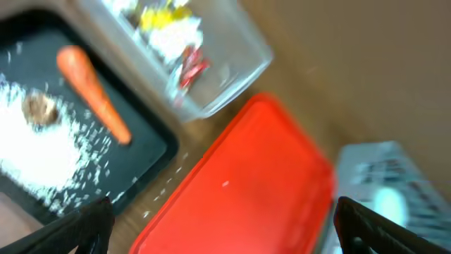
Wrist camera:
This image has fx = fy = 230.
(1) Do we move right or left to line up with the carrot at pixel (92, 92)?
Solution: left
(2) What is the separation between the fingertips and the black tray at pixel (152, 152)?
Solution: 28.9 cm
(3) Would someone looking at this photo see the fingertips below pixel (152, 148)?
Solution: yes
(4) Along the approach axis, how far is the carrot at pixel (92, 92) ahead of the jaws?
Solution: 23.0 cm
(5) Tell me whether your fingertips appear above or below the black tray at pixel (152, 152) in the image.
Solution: below
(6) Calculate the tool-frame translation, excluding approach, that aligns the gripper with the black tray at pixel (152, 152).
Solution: left 11.6 cm / down 12.2 cm
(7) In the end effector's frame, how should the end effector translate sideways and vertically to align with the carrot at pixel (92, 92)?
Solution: left 18.3 cm / down 2.1 cm
